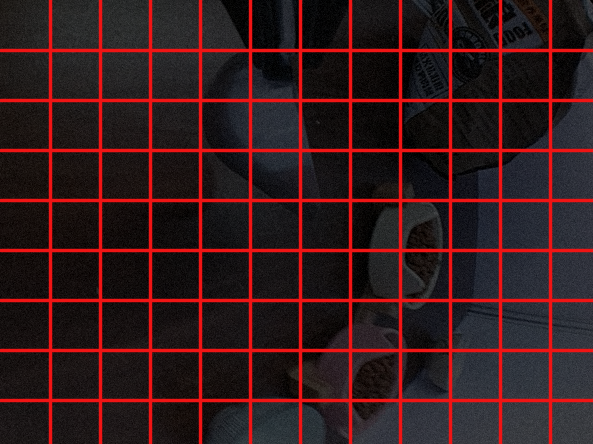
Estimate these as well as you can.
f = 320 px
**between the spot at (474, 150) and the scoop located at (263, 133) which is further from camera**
the spot at (474, 150)

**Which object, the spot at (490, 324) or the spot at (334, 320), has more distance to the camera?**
the spot at (490, 324)

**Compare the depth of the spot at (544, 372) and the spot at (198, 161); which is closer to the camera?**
the spot at (198, 161)

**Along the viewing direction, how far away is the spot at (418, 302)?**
34.9 centimeters

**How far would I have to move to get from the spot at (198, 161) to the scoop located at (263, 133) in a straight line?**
11.6 centimeters

